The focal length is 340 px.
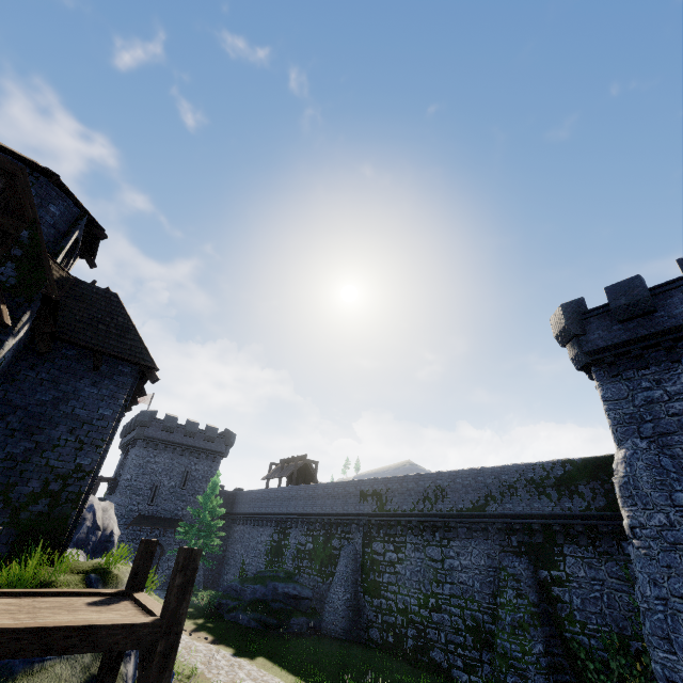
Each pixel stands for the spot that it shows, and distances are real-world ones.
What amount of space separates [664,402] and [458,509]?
482 inches

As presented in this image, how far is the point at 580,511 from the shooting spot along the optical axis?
53.6 ft

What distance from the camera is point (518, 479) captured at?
19000 mm

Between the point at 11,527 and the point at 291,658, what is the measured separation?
16.6 metres

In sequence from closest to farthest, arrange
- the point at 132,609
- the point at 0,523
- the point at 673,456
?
the point at 132,609 < the point at 0,523 < the point at 673,456

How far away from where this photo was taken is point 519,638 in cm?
1540

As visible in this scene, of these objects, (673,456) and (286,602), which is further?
(286,602)

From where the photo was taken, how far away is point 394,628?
2180 centimetres

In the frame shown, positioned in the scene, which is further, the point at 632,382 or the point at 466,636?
the point at 466,636

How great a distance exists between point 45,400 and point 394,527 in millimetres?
22399

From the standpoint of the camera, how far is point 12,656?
4469 millimetres

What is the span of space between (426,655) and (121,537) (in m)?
31.3

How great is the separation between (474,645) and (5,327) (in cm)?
2409

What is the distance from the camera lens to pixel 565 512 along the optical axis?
54.9ft

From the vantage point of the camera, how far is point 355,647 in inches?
843

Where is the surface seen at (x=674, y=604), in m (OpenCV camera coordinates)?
(10.48, 8.27, 10.73)

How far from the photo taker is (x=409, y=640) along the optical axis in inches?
818

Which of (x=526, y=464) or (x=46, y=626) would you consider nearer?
(x=46, y=626)

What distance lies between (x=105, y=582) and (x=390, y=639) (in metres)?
20.5

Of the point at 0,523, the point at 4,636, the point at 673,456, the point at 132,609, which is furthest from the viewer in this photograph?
the point at 673,456

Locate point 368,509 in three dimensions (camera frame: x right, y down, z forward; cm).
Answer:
(211, 1306, 2653)

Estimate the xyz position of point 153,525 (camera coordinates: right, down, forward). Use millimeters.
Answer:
(-20063, 19608, 36375)

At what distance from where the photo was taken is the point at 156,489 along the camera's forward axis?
1500 inches
